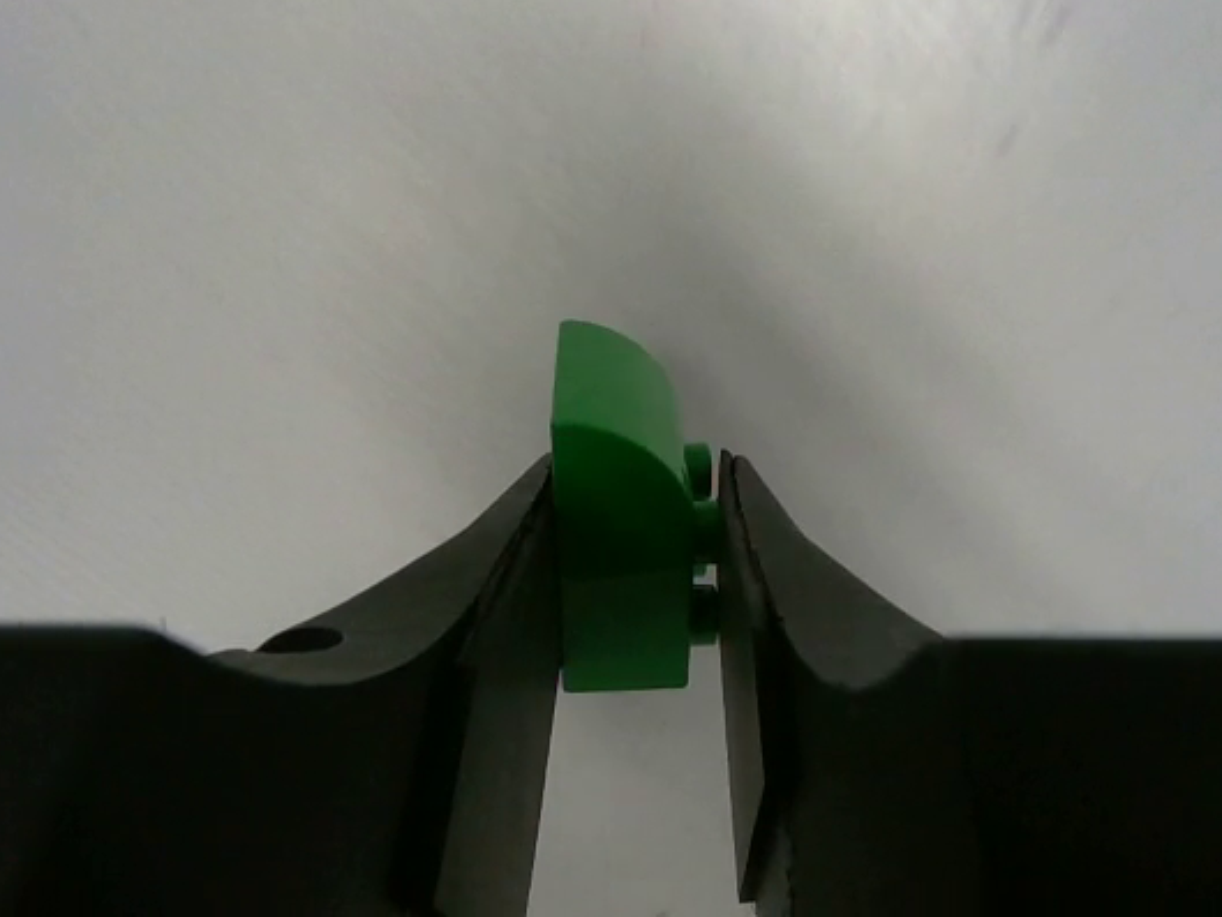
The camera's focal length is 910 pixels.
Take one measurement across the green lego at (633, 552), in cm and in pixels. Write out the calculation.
True size: about 5.8 cm
Edges: (622, 335), (640, 688)
Size in the image = sqrt((640 - 622)^2 + (688 - 335)^2) = 353 px
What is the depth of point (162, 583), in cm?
23.3
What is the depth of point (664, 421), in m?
0.141
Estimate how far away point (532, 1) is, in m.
0.180
